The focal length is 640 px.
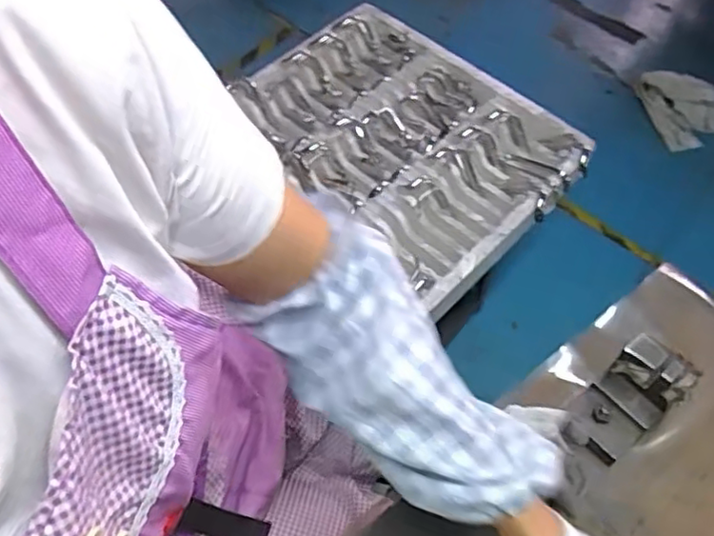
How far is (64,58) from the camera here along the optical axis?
8.77 inches

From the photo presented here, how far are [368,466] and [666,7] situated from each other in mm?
2431

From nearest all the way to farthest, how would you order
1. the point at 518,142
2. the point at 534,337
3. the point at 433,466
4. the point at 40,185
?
the point at 40,185 < the point at 433,466 < the point at 518,142 < the point at 534,337

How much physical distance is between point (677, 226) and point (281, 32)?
57.06 inches

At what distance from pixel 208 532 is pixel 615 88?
82.36 inches

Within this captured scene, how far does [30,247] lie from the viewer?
23.7 cm

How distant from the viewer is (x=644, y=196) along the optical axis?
2.000 metres

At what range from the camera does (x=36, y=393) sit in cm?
25.2

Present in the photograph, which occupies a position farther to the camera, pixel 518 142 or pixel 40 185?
pixel 518 142

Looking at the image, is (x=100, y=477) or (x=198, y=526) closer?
(x=100, y=477)

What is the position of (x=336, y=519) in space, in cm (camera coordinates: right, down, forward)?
(-2.1, 25.5, 63.9)

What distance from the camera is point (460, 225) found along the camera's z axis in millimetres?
1095

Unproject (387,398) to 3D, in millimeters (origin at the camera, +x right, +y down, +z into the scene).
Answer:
(21, 88, 428)

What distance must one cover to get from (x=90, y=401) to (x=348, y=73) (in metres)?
1.074

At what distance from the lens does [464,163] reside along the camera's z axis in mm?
1122

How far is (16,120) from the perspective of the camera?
0.750 feet

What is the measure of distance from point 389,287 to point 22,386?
0.804ft

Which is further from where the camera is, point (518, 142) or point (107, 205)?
point (518, 142)

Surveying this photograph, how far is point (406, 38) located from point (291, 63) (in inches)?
9.47

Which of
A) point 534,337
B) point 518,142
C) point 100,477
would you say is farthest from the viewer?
point 534,337

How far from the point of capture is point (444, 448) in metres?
0.433

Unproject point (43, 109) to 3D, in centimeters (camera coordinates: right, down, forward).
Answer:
(-11.1, -5.6, 22.9)

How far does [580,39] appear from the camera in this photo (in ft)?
7.694
